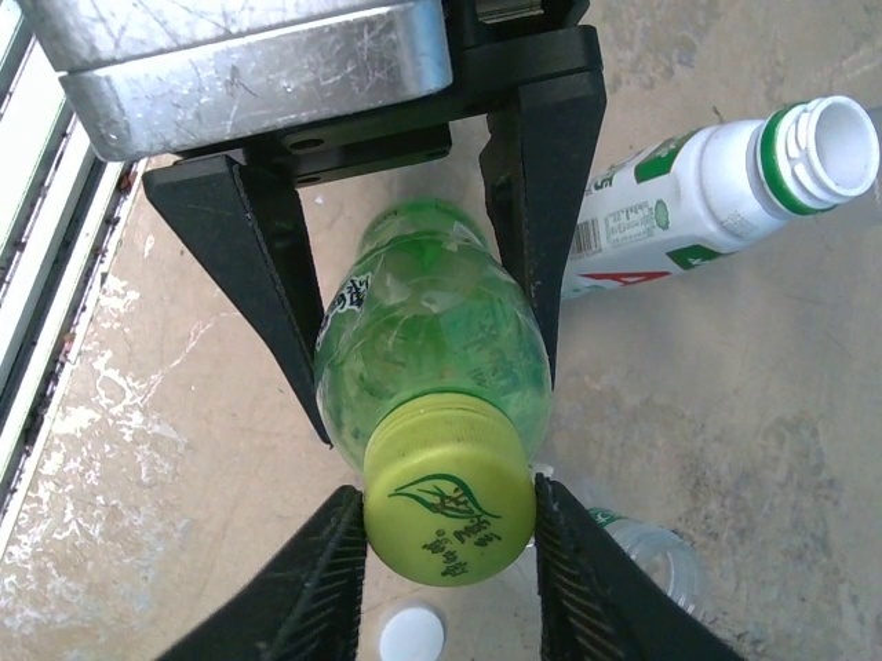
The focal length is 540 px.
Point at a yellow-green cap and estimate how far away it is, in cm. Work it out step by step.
Location: (448, 495)
Endpoints: (449, 394), (449, 585)
Apparent size = 585 - 394 = 191 px
Real size ≈ 3.5 cm
Depth = focal length × real size / apparent size = 540 × 3.5 / 191 = 9.9 cm
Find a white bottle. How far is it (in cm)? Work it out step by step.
Location: (699, 196)
Endpoints: (688, 134), (733, 251)
Apparent size = √((733 - 688)² + (251 - 134)²) = 125 px
Real size ≈ 5.2 cm
Depth = focal length × real size / apparent size = 540 × 5.2 / 125 = 22.5 cm
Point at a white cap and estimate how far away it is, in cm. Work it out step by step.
Location: (411, 636)
Endpoints: (382, 631), (444, 631)
Apparent size = 444 - 382 = 62 px
Real size ≈ 3.8 cm
Depth = focal length × real size / apparent size = 540 × 3.8 / 62 = 33.1 cm
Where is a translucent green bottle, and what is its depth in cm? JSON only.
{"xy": [433, 378], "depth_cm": 11.3}
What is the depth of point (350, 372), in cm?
12.1
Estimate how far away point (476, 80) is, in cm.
11.2
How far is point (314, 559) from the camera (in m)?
0.066
